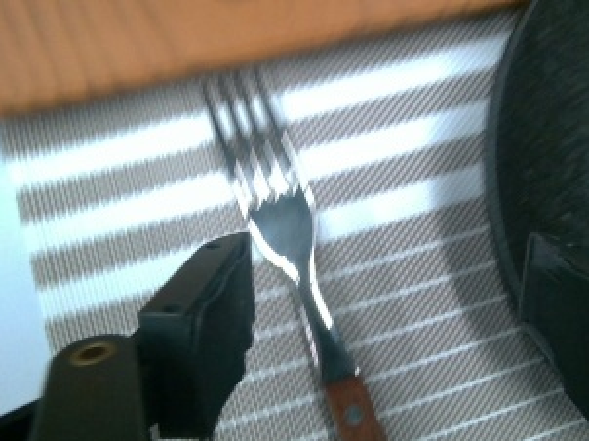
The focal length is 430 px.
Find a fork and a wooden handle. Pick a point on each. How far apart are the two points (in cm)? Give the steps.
Fork: at (274, 198), depth ≈ 14.9 cm
Wooden handle: at (346, 393), depth ≈ 13.9 cm
Gap in the image plane ≈ 7.0 cm
Depth gap = 14.9 − 13.9 = 1.0 cm
Straight-line distance = √(gap in the image plane² + depth gap²) = √(7.0² + 1.0²) = 7.1 cm
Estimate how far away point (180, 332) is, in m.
0.066
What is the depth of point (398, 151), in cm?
15.4
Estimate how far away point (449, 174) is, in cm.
15.5
